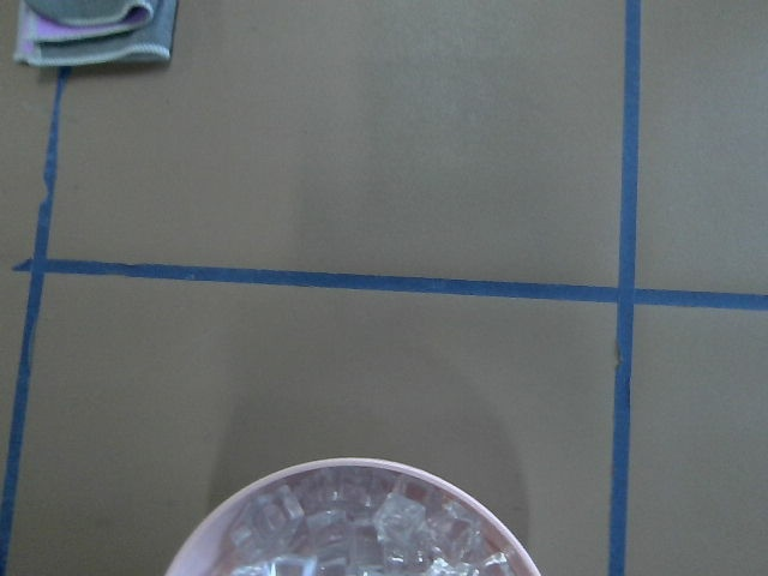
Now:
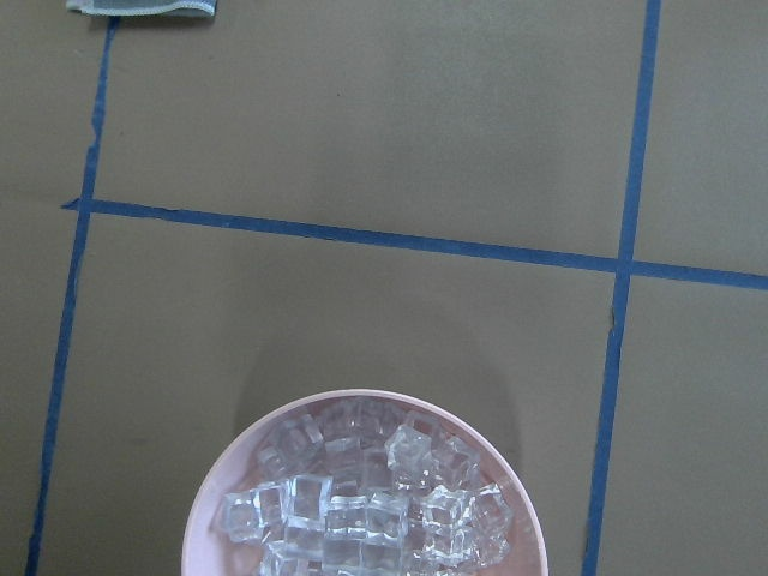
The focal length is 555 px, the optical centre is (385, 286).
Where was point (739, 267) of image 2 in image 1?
[751, 288]
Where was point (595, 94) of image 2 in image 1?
[579, 113]
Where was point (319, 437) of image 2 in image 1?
[300, 512]
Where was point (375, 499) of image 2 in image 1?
out of view
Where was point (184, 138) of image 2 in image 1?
[142, 187]
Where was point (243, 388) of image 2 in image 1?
[216, 456]
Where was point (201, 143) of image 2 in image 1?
[161, 191]
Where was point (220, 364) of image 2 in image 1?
[190, 430]
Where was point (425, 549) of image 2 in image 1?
out of view
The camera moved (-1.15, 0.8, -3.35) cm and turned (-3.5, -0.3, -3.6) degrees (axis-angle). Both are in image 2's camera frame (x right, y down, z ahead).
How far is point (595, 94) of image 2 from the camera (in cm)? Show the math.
Same point in image 1: (579, 113)
Lens distortion: small
With the camera's turn undone = (579, 113) rotated by (3.5, 0.3, 3.6) degrees = (598, 88)
Shift in y = 88 − 94 = -6 px, too small to triangulate
Depth ≈ 39.8 cm
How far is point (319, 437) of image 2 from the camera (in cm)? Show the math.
Same point in image 1: (300, 512)
Lens distortion: small
With the camera's turn undone = (300, 512) rotated by (3.5, 0.3, 3.6) degrees = (292, 468)
Shift in y = 468 − 437 = 31 px
Pixels from centre = 468 − 286 = 182 px
Depth = (focal length × move down − pixels from centre × move ahead) ÷ shift = (555 × 0.8 − 182 × (-3.35)) ÷ 31 = (444 − (-609.7)) ÷ 31 = 1053.7 ÷ 31 = 34.0 cm
